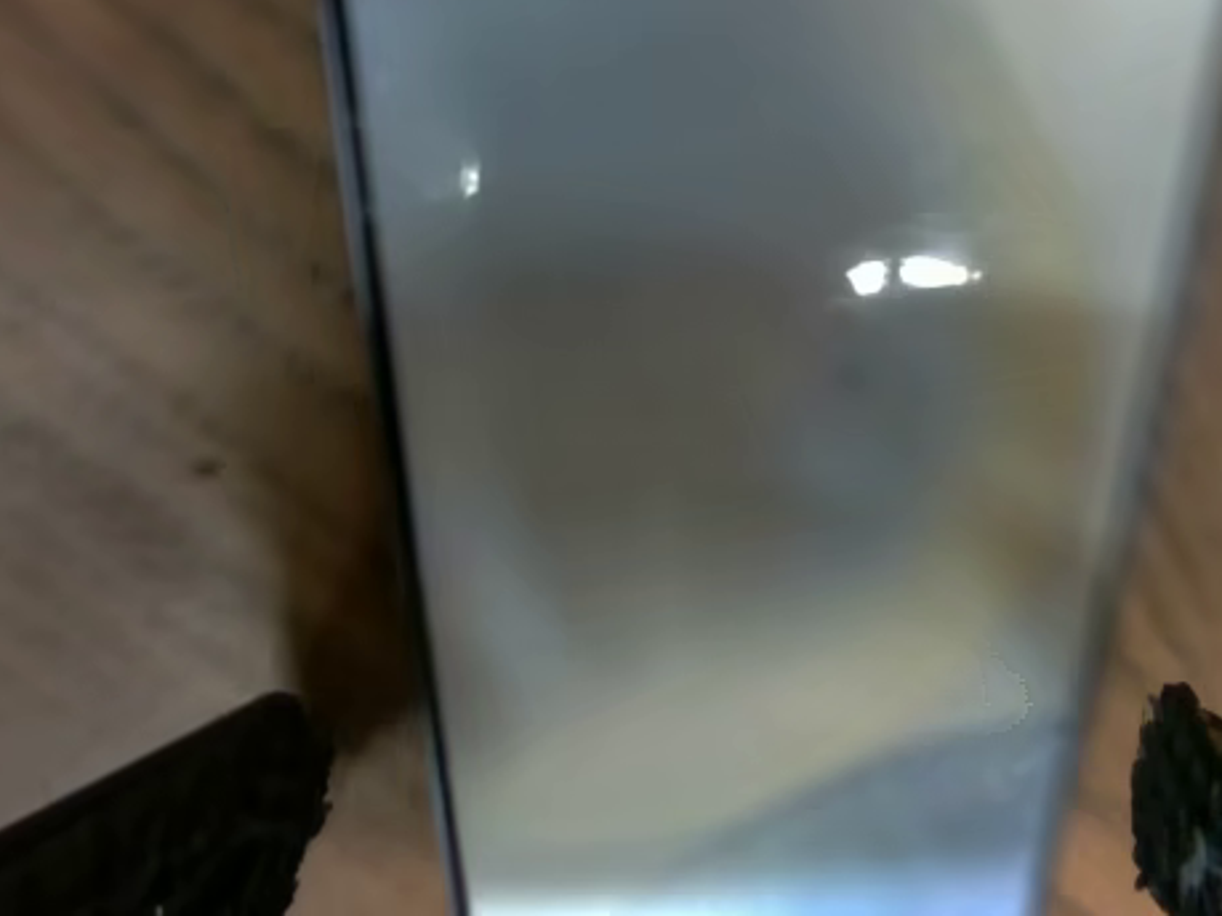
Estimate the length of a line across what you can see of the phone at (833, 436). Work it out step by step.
True span ≈ 8.6 cm
Endpoints: (392, 436), (1146, 436)
Span in the image = 1146 - 392 = 754 px
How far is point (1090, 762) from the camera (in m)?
0.123
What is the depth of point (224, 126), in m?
0.078
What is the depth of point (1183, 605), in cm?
11.4
